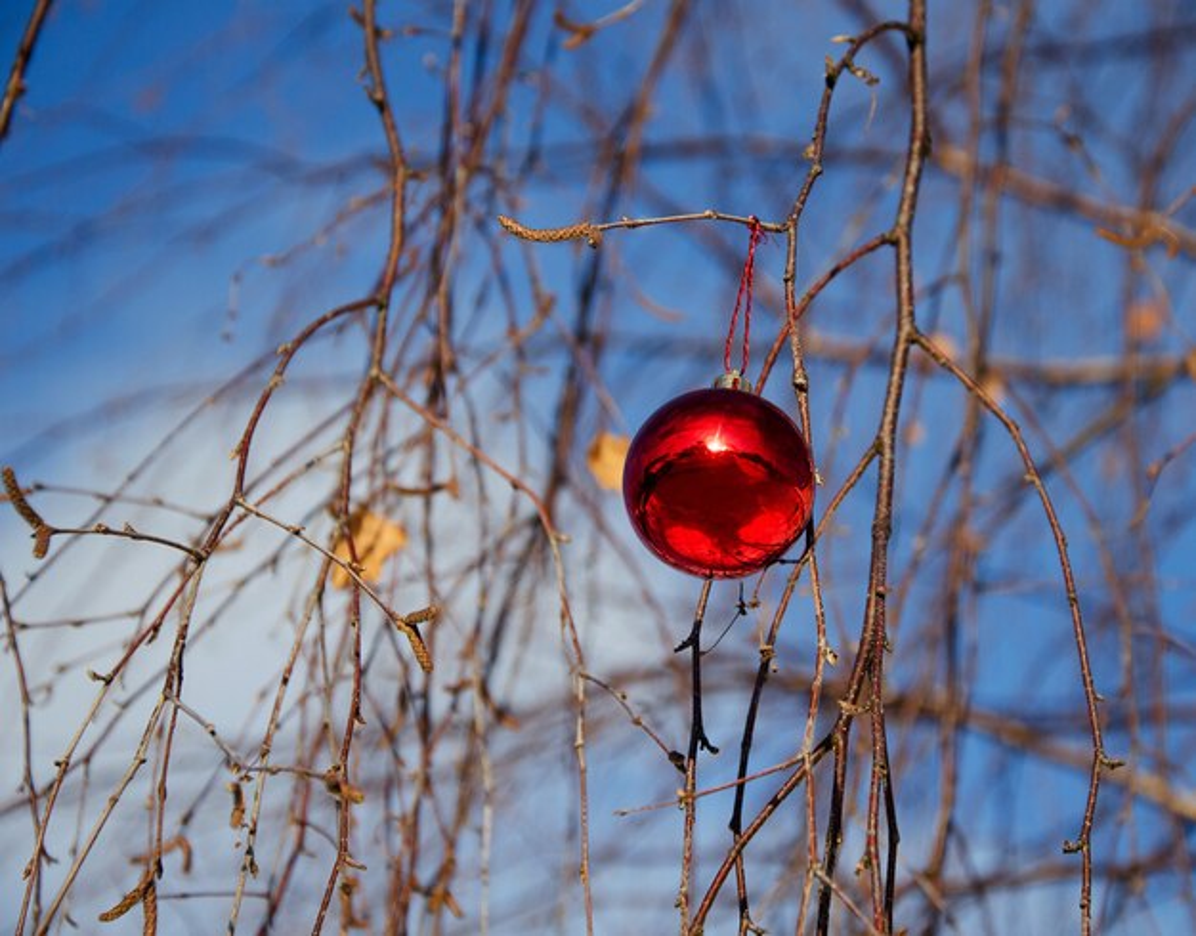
Prompt: camera to the yellow leaf at (367, 547) distance pls
Tell me briefly.
Response: 77.5 centimeters.

Prompt: Depth to pixel (799, 455), please. Tell me briefly.
Response: Its depth is about 58.3 centimeters.

Prompt: Kindly provide the distance between pixel (799, 455) and the yellow leaf at (367, 547). Tell me briefly.
Response: Approximately 24.3 centimeters.

Prompt: Estimate the distance that separates pixel (747, 489) and pixel (671, 486). Tell me briefly.
Response: My estimate is 2.3 centimeters.

Prompt: In this picture, how far from the camera is pixel (747, 489)? Tell me briefly.
Response: The depth is 57.9 centimeters.

Prompt: Pixel (671, 486) is how far from the camera? Tell me briefly.
Response: Depth: 58.7 centimeters.

Prompt: From this vantage point, how far off is pixel (797, 530)? Tell me briefly.
Response: It's roughly 59.0 centimeters from the lens.

